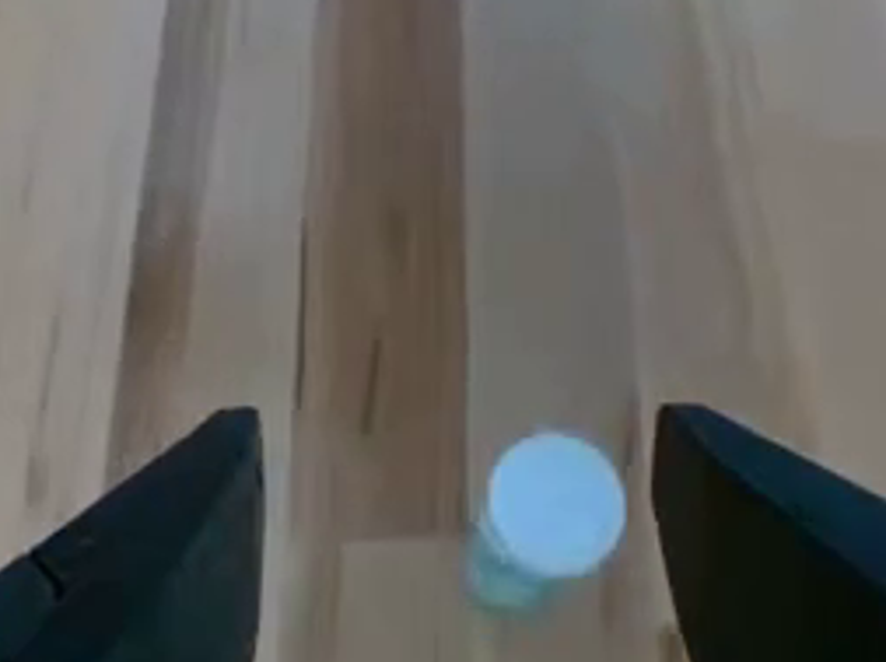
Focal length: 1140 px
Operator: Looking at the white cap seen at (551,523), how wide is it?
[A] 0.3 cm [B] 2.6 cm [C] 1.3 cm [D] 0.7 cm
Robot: [B] 2.6 cm
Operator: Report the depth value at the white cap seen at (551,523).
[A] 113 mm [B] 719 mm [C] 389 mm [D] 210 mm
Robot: [D] 210 mm
